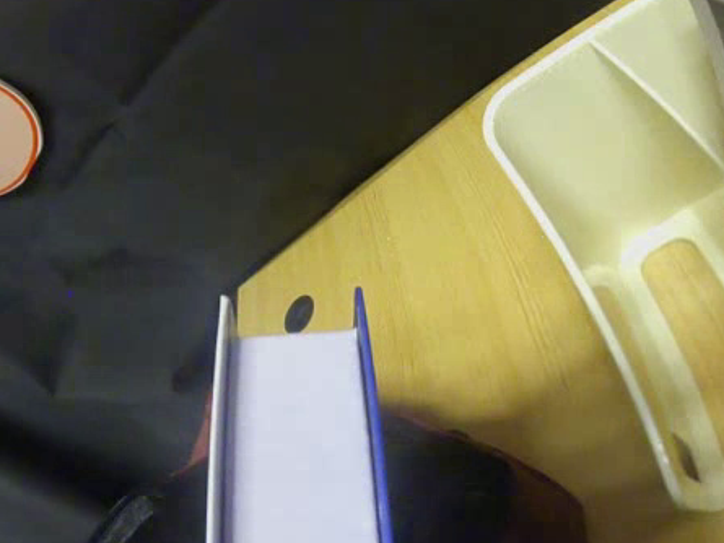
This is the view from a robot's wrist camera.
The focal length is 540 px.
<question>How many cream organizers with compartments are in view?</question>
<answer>One</answer>
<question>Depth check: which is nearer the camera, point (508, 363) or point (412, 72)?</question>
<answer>point (508, 363)</answer>
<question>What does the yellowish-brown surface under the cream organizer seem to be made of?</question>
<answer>Wood</answer>
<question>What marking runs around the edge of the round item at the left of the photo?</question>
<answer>A red ring</answer>
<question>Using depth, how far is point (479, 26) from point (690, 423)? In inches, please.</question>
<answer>17.4</answer>
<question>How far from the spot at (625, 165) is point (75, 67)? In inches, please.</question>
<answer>17.6</answer>
